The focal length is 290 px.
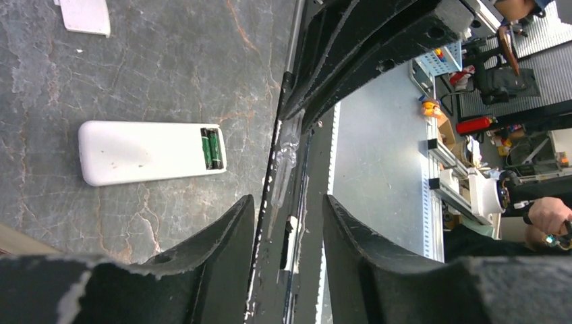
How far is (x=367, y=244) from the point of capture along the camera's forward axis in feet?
0.27

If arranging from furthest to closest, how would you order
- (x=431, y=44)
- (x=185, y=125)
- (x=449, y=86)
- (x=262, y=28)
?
(x=449, y=86) > (x=262, y=28) > (x=185, y=125) > (x=431, y=44)

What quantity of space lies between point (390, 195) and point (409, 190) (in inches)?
3.60

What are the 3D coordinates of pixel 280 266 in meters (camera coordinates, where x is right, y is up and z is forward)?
(-0.013, -0.129, 0.365)

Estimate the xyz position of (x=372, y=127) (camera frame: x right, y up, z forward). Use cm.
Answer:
(16.6, 7.0, 58.9)

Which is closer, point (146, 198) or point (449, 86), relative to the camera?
point (146, 198)

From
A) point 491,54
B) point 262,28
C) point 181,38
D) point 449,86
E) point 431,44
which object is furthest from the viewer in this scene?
point 449,86

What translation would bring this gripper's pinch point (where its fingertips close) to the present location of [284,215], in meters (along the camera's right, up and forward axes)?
(-0.007, -0.051, 0.236)

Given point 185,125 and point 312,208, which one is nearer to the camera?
point 185,125

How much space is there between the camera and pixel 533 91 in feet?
10.85

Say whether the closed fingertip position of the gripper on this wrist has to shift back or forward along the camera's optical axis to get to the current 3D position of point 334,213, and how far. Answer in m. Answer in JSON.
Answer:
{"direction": "back", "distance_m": 0.040}

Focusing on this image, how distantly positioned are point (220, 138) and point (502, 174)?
0.94 m

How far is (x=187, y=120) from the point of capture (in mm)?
312

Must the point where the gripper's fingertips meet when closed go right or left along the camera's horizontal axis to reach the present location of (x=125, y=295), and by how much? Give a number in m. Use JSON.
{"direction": "left", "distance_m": 0.019}

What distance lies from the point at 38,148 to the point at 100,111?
0.180 ft

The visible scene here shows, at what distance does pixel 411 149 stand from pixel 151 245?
61.5cm

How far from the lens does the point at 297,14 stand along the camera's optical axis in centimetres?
48.0

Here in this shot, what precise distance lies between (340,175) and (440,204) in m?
0.43

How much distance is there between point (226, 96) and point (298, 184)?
0.504ft

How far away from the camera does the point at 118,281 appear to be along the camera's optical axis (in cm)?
3.5

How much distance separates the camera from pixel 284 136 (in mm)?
199

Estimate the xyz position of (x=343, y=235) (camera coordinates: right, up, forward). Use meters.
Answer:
(0.016, -0.022, 0.090)

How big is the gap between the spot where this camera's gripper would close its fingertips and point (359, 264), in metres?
0.09

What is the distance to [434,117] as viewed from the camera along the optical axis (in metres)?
0.81

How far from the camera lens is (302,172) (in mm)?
422

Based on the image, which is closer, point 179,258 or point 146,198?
point 179,258

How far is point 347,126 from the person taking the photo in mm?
523
